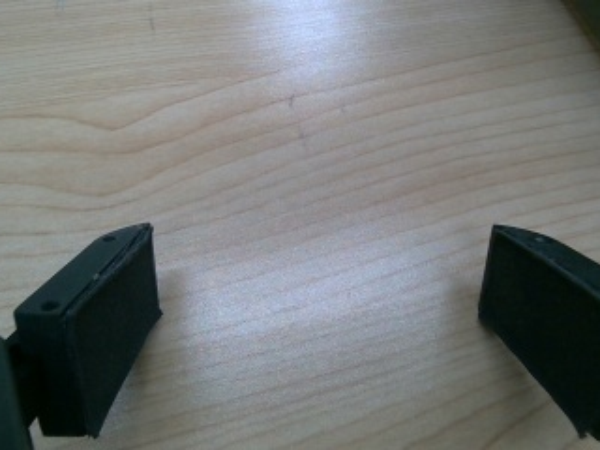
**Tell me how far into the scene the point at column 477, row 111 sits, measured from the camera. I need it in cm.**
13.5 centimeters

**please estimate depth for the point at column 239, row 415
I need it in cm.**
8.9 centimeters

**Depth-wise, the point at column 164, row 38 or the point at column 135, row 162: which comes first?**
the point at column 135, row 162

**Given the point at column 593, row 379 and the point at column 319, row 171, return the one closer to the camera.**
the point at column 593, row 379

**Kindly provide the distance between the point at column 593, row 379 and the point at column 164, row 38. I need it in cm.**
15.6 centimeters

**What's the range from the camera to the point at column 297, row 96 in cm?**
13.5 centimeters

